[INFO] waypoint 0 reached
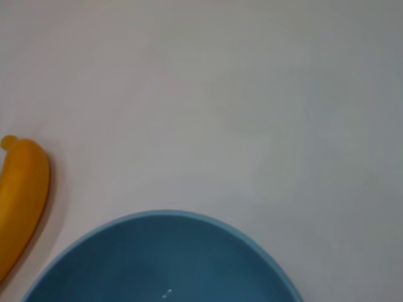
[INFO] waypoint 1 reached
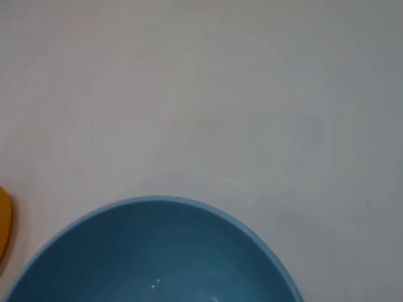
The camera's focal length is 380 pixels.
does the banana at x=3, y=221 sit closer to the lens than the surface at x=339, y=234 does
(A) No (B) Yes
(A) No

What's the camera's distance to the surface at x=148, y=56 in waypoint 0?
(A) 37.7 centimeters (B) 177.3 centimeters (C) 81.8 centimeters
(A) 37.7 centimeters

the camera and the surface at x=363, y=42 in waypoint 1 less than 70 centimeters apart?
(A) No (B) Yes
(B) Yes

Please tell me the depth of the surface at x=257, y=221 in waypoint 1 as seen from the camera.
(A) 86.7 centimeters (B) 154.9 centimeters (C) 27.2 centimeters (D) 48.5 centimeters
(C) 27.2 centimeters

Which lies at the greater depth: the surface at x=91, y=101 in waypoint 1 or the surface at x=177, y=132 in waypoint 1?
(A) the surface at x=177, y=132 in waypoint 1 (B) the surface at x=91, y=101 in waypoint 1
(B) the surface at x=91, y=101 in waypoint 1

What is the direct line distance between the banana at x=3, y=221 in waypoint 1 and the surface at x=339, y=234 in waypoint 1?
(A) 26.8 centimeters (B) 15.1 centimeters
(A) 26.8 centimeters

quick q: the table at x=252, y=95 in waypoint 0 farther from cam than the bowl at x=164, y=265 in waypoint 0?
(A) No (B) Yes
(B) Yes

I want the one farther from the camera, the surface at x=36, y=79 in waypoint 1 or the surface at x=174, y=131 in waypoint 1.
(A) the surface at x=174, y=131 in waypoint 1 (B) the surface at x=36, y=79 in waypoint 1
(B) the surface at x=36, y=79 in waypoint 1

